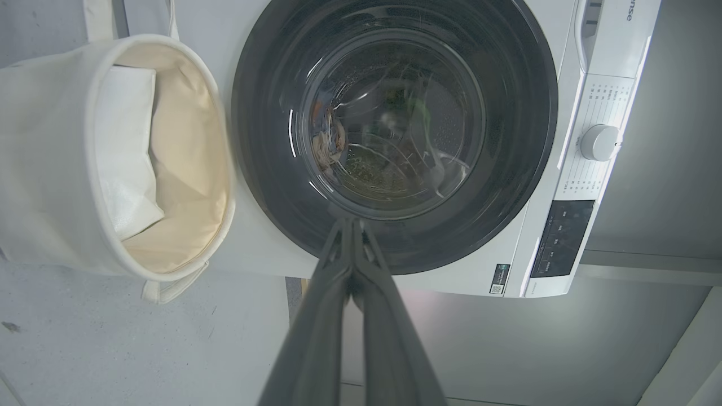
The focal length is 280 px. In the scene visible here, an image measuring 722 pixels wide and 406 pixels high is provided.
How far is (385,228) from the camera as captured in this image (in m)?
0.481

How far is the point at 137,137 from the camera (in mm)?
362

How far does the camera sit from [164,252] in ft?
1.206

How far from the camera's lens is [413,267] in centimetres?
45.2

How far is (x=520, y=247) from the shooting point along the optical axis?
43.8 centimetres

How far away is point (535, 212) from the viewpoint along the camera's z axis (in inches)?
16.42

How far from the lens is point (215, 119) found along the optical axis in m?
0.395

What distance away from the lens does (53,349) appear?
41.7 cm
